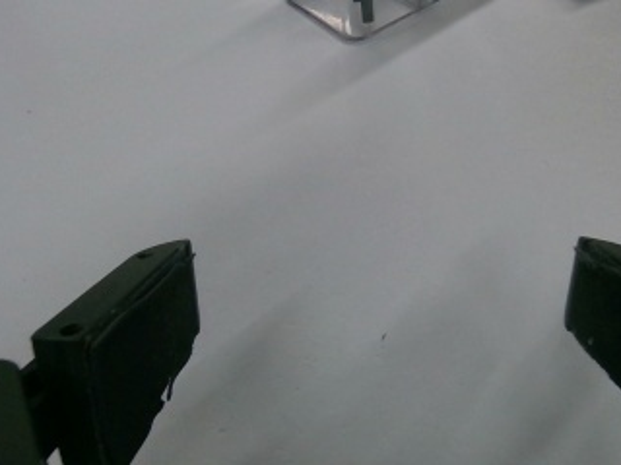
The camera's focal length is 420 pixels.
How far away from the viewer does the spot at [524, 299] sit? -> Roughly 0.120 m
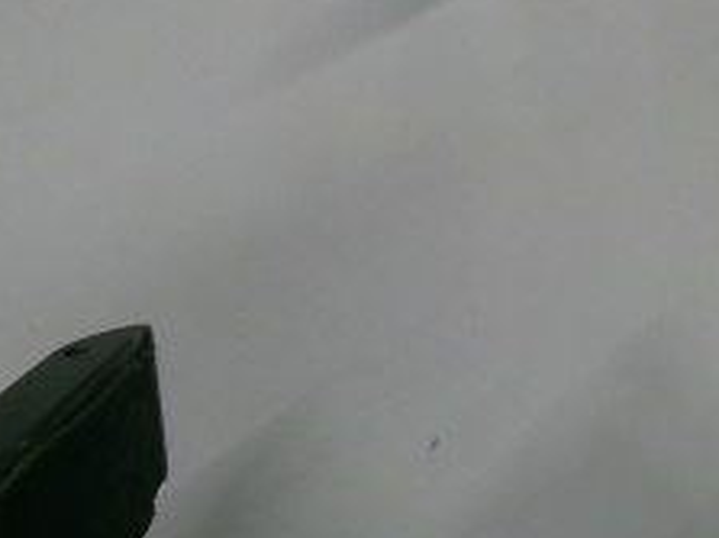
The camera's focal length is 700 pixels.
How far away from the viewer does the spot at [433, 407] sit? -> Roughly 0.120 m
